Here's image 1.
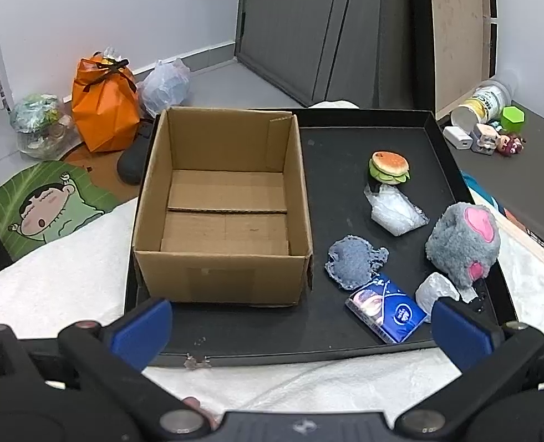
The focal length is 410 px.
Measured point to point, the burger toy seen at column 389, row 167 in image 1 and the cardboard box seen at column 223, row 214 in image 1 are 21cm apart.
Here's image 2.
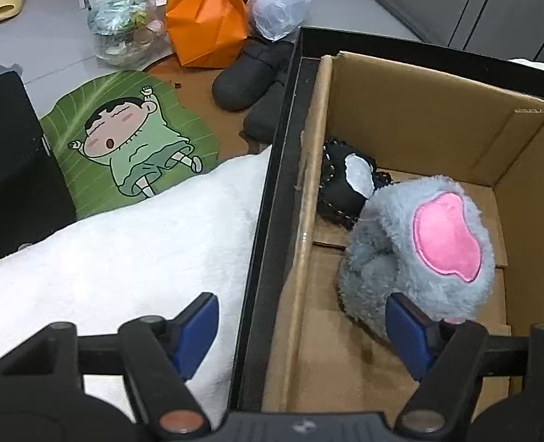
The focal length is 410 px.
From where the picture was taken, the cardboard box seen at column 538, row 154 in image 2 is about 23cm away.
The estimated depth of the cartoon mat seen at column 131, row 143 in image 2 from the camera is 86cm.
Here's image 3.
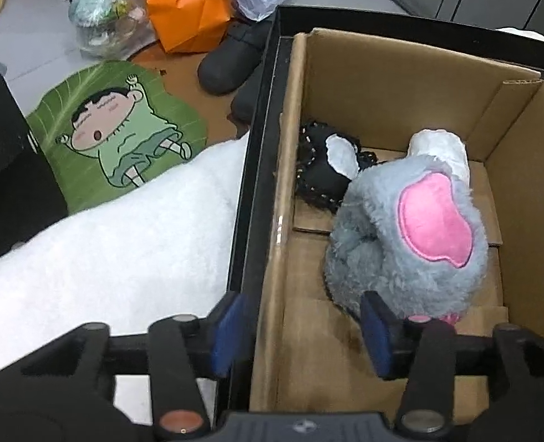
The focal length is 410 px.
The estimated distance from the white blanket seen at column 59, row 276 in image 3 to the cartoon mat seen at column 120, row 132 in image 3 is 68cm.
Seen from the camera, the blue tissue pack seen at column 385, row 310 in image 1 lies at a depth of 40cm.
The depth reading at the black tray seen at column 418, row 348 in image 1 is 39cm.
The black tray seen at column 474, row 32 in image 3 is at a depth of 31cm.
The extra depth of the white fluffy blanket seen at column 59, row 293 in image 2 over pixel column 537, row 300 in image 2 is 3cm.
